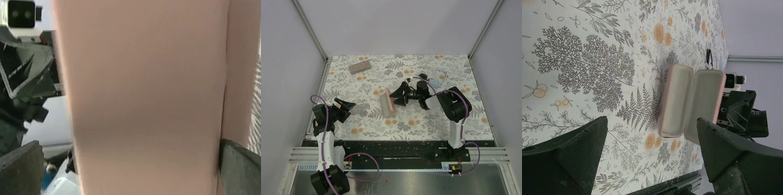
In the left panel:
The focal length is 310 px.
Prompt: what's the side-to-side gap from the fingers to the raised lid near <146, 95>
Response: 0.7 cm to the right to line up with the raised lid near <146, 95>.

